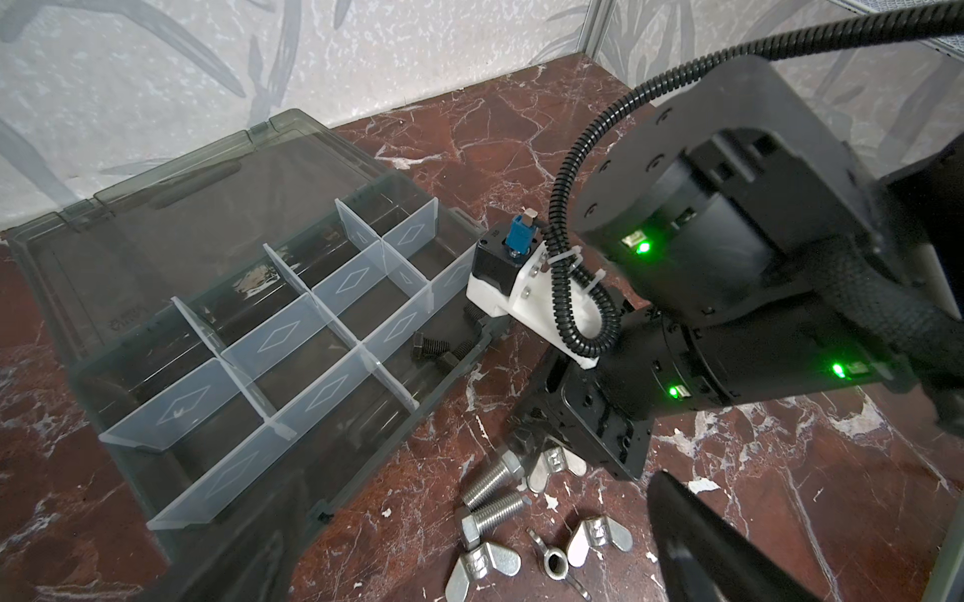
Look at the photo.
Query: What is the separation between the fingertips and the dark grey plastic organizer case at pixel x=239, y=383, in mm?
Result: I'd put it at 209 mm.
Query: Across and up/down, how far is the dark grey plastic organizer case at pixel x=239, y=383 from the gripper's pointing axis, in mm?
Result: Shift 160 mm left and 61 mm down.
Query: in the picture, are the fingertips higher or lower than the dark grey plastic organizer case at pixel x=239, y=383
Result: The fingertips are lower in the picture.
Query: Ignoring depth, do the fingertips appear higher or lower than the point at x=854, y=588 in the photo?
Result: The fingertips are higher in the photo.
